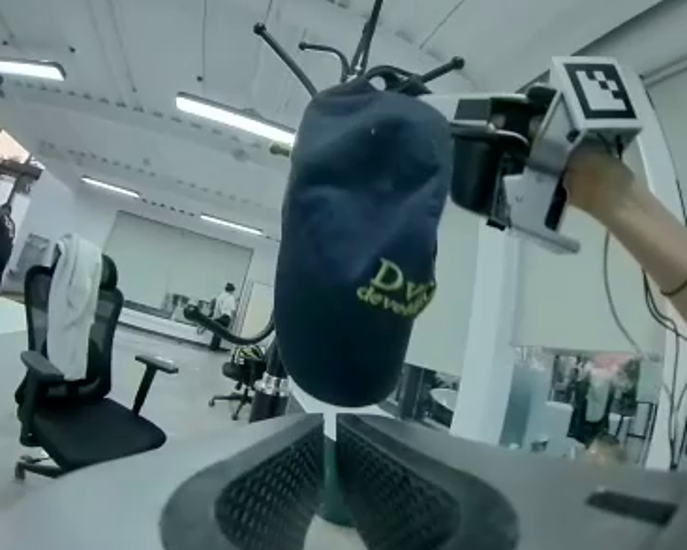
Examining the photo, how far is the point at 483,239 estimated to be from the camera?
5.677 feet

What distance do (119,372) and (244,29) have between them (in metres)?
3.594

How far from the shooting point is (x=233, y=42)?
170.2 cm

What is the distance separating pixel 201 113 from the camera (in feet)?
6.895

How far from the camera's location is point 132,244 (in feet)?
13.507

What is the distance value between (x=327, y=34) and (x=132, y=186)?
176.10 inches

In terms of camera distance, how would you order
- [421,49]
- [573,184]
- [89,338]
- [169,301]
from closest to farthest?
[573,184]
[89,338]
[421,49]
[169,301]

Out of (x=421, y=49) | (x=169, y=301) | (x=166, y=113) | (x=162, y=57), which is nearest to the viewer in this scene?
(x=421, y=49)

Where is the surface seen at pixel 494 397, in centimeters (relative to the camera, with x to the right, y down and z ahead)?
(84.3, 67.8, 141.4)

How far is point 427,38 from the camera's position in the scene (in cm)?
151.4

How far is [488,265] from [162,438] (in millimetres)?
1953

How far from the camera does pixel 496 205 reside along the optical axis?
0.242m

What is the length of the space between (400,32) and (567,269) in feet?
5.811

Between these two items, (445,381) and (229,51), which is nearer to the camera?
(229,51)

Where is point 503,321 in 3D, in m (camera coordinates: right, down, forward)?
(0.907, 0.266, 1.482)

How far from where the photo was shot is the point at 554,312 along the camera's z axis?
1286 mm

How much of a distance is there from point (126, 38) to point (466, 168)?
305.8cm

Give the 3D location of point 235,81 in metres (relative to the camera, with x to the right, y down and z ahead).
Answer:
(-0.944, -1.724, 2.120)

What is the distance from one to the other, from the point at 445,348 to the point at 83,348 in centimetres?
227.1

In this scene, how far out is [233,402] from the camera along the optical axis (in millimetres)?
2911

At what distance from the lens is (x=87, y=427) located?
32.94 inches

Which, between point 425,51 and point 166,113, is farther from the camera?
point 166,113

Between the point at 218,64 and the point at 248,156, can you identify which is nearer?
the point at 218,64
